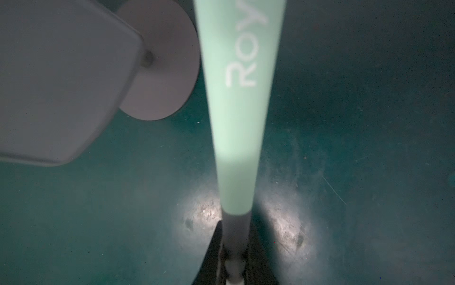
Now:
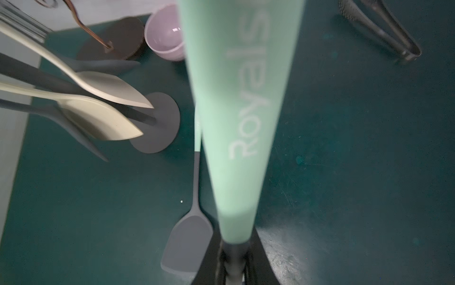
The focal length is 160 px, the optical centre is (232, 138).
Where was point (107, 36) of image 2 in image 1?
out of view
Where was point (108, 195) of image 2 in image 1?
[86, 180]
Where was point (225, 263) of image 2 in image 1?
on the gripper
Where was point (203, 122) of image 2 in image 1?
moved
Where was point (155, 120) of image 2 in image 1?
[152, 56]
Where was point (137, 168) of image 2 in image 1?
[128, 145]
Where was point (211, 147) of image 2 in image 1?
moved
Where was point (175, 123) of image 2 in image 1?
[194, 69]
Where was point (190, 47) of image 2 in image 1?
moved
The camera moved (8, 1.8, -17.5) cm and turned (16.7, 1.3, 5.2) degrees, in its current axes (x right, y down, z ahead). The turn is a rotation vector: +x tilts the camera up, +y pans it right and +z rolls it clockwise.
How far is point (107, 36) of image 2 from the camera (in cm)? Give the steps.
In image 1: out of view, so can't triangulate
Depth by eye ≈ 44.9 cm
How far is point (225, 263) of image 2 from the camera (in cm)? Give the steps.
In image 1: it moves with the camera, so can't triangulate
Depth by eye ≈ 7.2 cm
